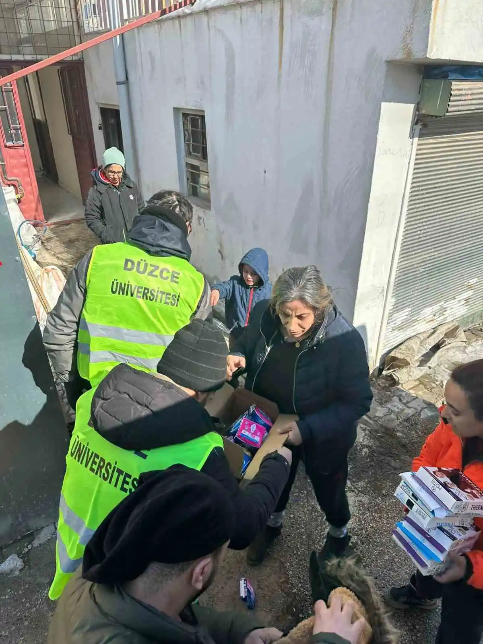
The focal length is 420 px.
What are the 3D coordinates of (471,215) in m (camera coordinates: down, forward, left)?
(-1.16, 4.53, -2.50)

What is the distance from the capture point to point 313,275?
2125 millimetres

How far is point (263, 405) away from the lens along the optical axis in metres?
2.29

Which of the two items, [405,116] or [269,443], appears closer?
[269,443]

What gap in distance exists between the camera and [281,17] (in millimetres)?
3846

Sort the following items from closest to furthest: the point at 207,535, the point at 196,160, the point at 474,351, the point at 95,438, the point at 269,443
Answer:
the point at 207,535, the point at 95,438, the point at 269,443, the point at 474,351, the point at 196,160

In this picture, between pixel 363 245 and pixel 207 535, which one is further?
pixel 363 245

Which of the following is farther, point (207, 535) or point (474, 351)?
point (474, 351)

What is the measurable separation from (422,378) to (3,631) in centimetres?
386

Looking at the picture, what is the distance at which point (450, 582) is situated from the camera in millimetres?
1711

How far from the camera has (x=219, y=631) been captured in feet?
4.41

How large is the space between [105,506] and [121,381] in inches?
15.7

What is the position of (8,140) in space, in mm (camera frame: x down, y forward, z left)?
(-3504, 8047, 4499)

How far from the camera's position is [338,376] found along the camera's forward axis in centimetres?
217

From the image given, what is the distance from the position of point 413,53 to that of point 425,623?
3565 mm

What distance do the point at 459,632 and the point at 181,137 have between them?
6.05 meters

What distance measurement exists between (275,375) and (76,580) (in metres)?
1.39

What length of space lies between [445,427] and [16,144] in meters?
9.09

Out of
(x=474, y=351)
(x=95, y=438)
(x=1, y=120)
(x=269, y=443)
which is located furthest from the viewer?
(x=1, y=120)

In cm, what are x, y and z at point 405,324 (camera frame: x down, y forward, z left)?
(3, 459, -181)

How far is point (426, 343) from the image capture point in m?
4.68

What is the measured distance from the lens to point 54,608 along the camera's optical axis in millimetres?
2275

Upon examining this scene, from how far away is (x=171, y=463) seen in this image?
4.27 ft
